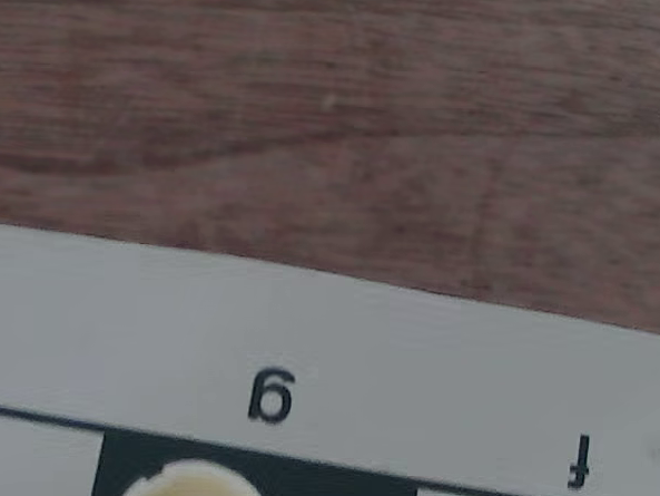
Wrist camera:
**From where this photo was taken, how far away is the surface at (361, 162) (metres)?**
0.175 metres.

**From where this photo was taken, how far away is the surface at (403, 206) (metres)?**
0.173 metres.

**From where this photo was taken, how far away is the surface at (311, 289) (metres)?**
0.167 metres.

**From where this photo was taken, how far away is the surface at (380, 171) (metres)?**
0.175 metres.

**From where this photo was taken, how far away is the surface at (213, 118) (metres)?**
0.177 metres.

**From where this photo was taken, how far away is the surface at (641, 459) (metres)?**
0.161 metres.

